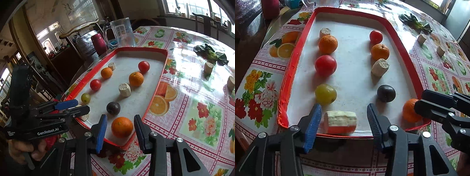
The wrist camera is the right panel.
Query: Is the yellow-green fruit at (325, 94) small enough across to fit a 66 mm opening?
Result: Yes.
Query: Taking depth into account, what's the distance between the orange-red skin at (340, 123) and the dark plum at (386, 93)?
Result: 75 mm.
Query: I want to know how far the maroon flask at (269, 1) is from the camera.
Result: 271 mm.
